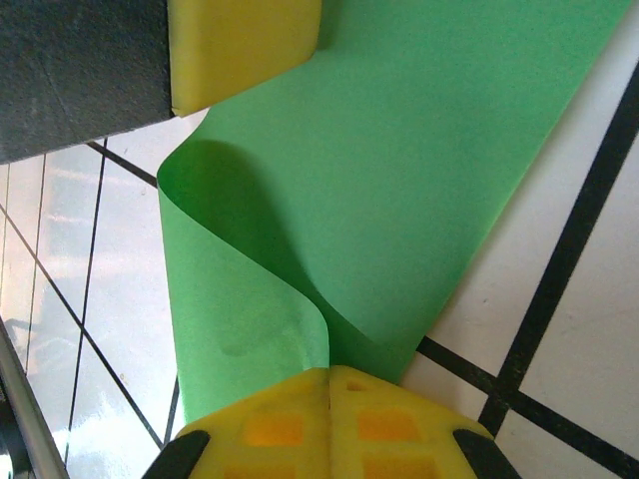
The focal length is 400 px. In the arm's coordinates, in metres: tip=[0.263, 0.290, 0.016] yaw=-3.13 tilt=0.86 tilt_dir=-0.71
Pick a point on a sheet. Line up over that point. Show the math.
Sheet: pixel (399, 180)
Where the gripper would land: (342, 383)
Gap right in the image ≈ 0.020 m
Gap up in the image ≈ 0.048 m
Image right, in the arm's axes = (cos(yaw), sin(yaw)) = (cos(-3.13), sin(-3.13)) = (-1.000, -0.012)
Image up, in the arm's axes = (-sin(yaw), cos(yaw)) = (0.012, -1.000)
Move = gap right * image right + gap up * image up = 0.020 * (-1.000, -0.012) + 0.048 * (0.012, -1.000) = (-0.019, -0.048) m
Goal = tip + move = (0.263, 0.290) + (-0.019, -0.048) = (0.244, 0.242) m
Distance to move = sqrt((-0.019)^2 + (-0.048)^2) = 0.052 m
Already lined up (within 0.02 m)? 0.052 >= 0.02, so no
